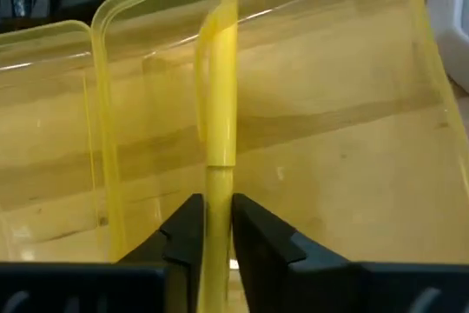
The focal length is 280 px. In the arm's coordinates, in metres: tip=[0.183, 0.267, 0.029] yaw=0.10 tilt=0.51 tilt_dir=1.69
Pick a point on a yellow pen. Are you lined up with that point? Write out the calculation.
Yellow pen: pixel (219, 130)
Where the gripper would land: (222, 207)
Offset right in the image ~ -0.002 m
Offset up in the image ~ 0.028 m
Image right, in the arm's axes = (cos(yaw), sin(yaw)) = (cos(0.10), sin(0.10)) = (0.995, 0.100)
Image up, in the arm's axes = (-sin(yaw), cos(yaw)) = (-0.100, 0.995)
Move = offset right * image right + offset up * image up = -0.002 * (0.995, 0.100) + 0.028 * (-0.100, 0.995) = (-0.005, 0.028) m
Goal = tip + move = (0.183, 0.267) + (-0.005, 0.028) = (0.178, 0.295) m
Length of the move = sqrt((-0.005)**2 + 0.028**2) = 0.028 m
Lined up (within 0.02 m)? 0.028 >= 0.02, so no
